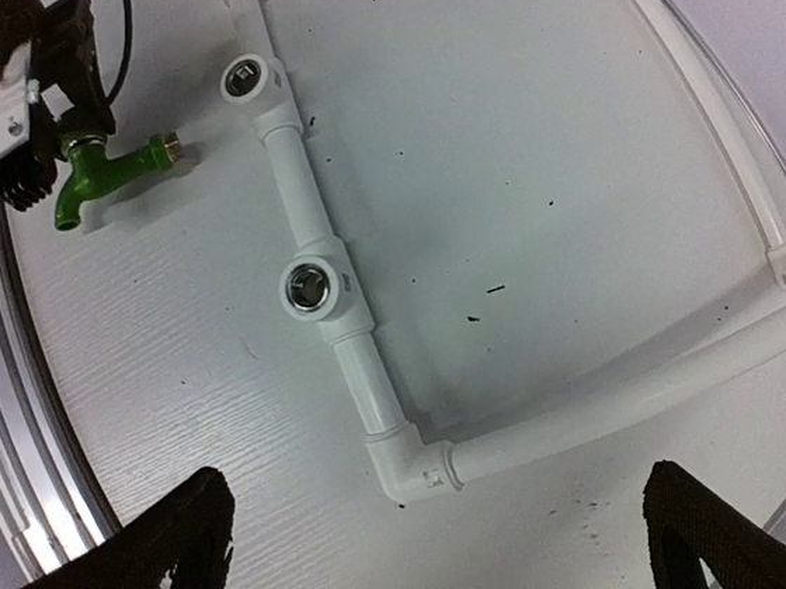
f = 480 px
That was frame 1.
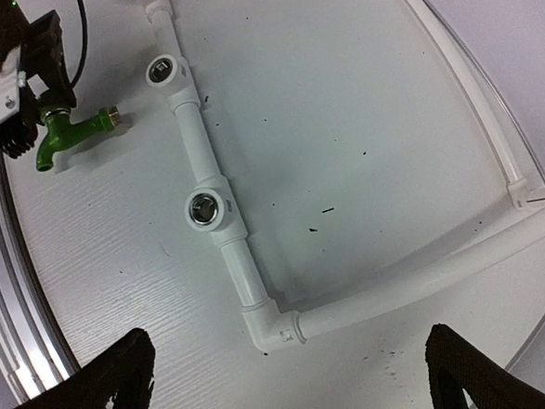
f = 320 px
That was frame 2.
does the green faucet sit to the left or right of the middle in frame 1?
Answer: left
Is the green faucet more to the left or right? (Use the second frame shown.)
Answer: left
